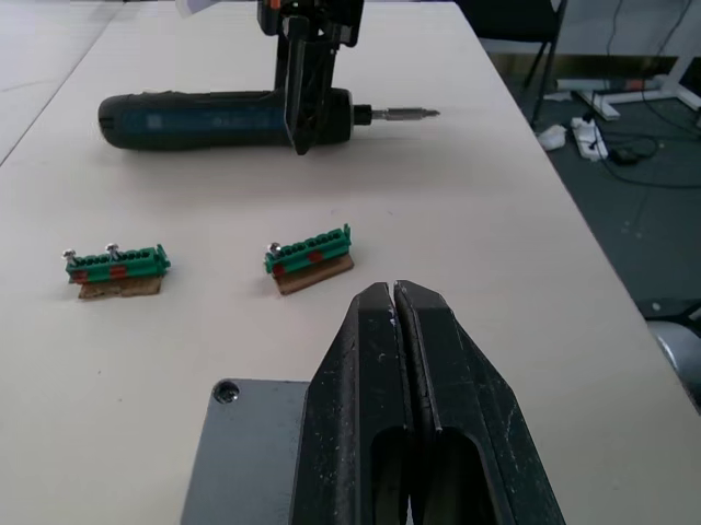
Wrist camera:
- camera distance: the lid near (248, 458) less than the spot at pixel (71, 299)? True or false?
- true
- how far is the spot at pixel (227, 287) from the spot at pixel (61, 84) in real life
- about 31.4 cm
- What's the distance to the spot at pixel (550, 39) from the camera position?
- about 123.1 cm
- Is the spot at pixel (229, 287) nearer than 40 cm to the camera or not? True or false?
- true
